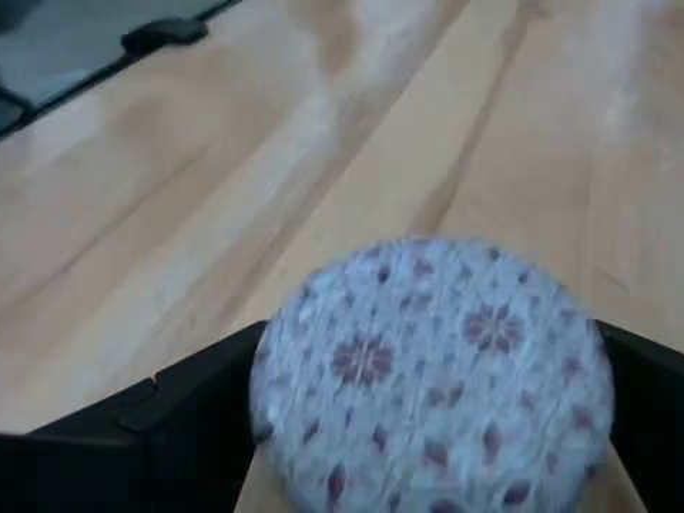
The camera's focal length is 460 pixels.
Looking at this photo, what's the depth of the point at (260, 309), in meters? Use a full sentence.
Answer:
Measured from the camera, the point at (260, 309) is 0.142 meters away.
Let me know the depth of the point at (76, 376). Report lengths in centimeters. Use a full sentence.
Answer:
The point at (76, 376) appears at a camera distance of 13.4 centimeters.
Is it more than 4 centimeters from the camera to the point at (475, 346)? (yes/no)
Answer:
Yes.
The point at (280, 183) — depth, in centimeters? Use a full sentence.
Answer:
Relative to the camera, the point at (280, 183) sits at a depth of 19.0 centimeters.
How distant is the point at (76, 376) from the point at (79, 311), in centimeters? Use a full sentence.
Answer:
The estimated distance from the point at (76, 376) to the point at (79, 311) is 2.6 centimeters.
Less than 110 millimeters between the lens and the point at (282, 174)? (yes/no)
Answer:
No.
